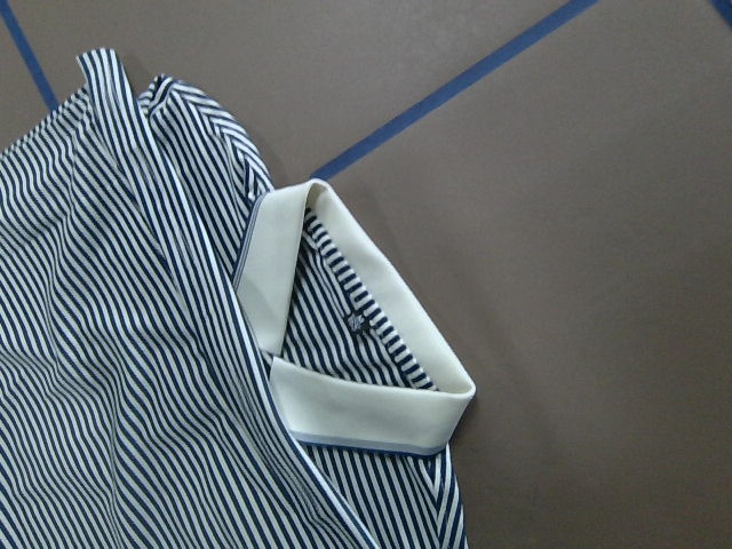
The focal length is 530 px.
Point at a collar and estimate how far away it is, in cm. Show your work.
Location: (324, 408)
Edge pixels: (255, 221), (412, 452)
Apparent size = √((412 - 255)² + (452 - 221)²) = 279 px
Real size ≈ 17.3 cm
Depth = focal length · real size / apparent size = 530 · 17.3 / 279 = 32.9 cm
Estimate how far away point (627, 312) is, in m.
0.301
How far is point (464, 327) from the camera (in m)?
0.320
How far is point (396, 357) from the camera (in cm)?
31.8
